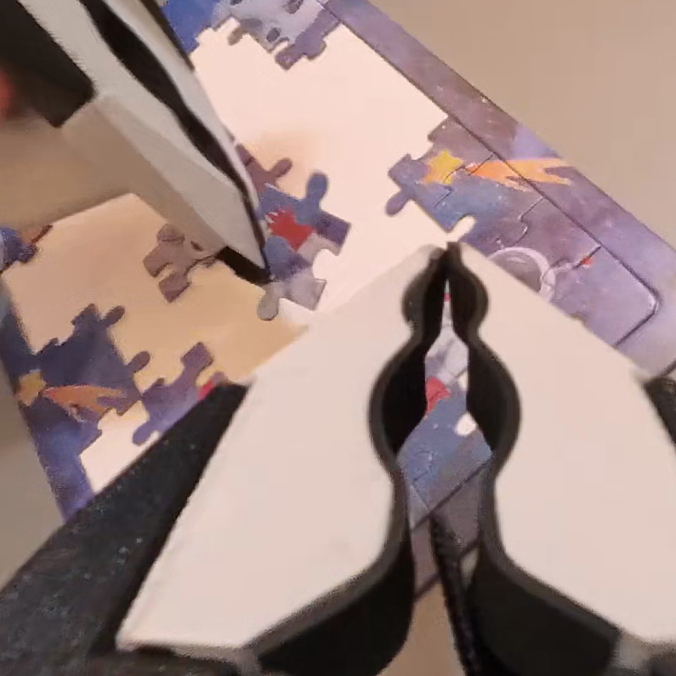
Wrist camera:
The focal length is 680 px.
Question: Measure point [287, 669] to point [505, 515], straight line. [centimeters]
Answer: That's roughly 2.7 centimeters.

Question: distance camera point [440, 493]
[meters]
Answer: 0.205 meters, roughly.

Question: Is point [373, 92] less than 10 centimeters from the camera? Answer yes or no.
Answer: No

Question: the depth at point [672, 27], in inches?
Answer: Somewhere near 8.7 inches.

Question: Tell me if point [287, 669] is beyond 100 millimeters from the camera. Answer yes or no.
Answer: No

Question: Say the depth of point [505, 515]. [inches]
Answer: Approximately 2.9 inches.

